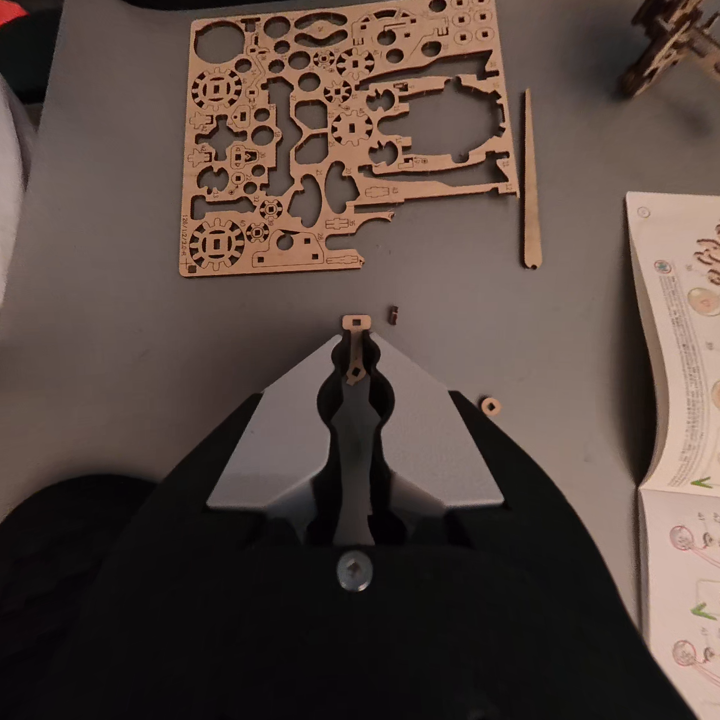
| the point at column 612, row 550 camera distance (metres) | 0.138 |
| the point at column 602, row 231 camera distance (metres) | 0.159 |
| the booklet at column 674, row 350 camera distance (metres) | 0.135 |
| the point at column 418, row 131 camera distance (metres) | 0.171 |
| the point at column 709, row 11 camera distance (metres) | 0.174 |
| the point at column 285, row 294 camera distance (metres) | 0.161 |
